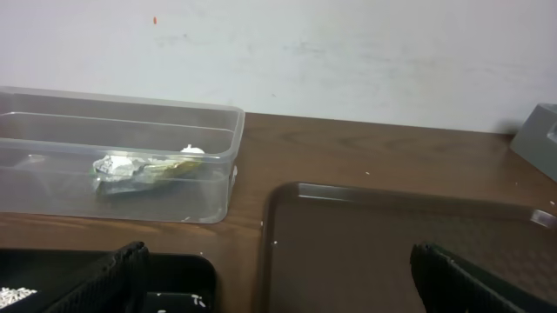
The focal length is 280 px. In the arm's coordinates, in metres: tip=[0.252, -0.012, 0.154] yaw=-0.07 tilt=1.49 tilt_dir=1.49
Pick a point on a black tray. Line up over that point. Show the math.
Black tray: pixel (183, 275)
Where the gripper would land: below the picture
Gap right in the picture ~ -0.067 m
Gap up in the picture ~ 0.093 m
Picture right, in the arm's axes = (cos(yaw), sin(yaw)) = (cos(-0.07), sin(-0.07)) = (0.998, -0.070)
Picture up, in the arm's axes = (-sin(yaw), cos(yaw)) = (0.070, 0.998)
Move = gap right * picture right + gap up * picture up = -0.067 * (0.998, -0.070) + 0.093 * (0.070, 0.998) = (-0.060, 0.098) m
Target = tip + move = (0.252, -0.012) + (-0.060, 0.098) = (0.192, 0.086) m
Length of the move = sqrt((-0.060)**2 + 0.098**2) = 0.115 m
Lined up already (within 0.02 m)? 0.115 >= 0.02, so no
